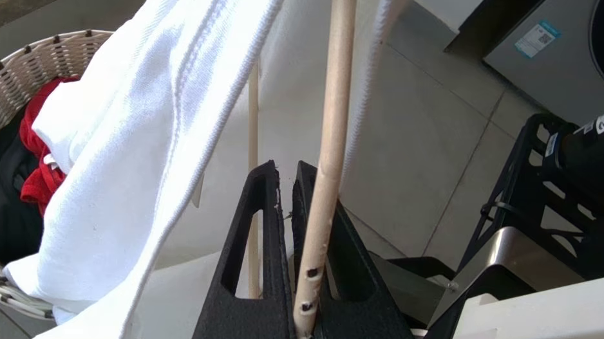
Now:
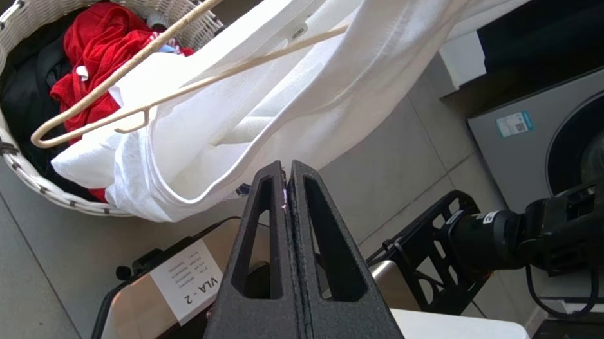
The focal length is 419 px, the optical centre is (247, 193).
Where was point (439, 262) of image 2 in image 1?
[562, 205]
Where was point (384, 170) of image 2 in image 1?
[422, 144]
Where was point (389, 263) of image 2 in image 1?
[506, 230]
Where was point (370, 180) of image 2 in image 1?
[413, 159]
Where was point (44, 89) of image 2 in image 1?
[14, 197]
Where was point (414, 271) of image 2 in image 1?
[540, 228]
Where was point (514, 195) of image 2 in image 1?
[574, 111]
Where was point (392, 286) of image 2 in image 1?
[526, 258]
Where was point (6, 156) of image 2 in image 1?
out of view
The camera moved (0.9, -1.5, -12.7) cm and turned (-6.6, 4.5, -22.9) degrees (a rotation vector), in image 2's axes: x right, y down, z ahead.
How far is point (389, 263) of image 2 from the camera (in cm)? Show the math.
Match in image 1: (506, 230)
Lens distortion: small
Corrected for the turn = (506, 230) rotated by (6.6, -4.5, 22.9) degrees = (437, 268)
Disparity in x = 437 - 389 = 48 px
Pixels from centre = 437 - 247 = 190 px
Depth = (focal length * move right - pixels from centre * move ahead) / disparity = (419 * 0.9 - 190 * (-12.7)) / 48 = (377.1 - (-2413)) / 48 = 2790.1 / 48 = 58.1 cm
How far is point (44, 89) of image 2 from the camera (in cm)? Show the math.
Match in image 1: (14, 197)
Lens distortion: small
Corrected for the turn = (14, 197) rotated by (6.6, -4.5, 22.9) degrees = (-7, 45)
Disparity in x = -7 - 44 = -51 px
Pixels from centre = -7 - 247 = -254 px
Depth = (focal length * move right - pixels from centre * move ahead) / disparity = (419 * 0.9 - (-254) * (-12.7)) / (-51) = (377.1 - 3225.8) / (-51) = -2848.7 / (-51) = 55.9 cm
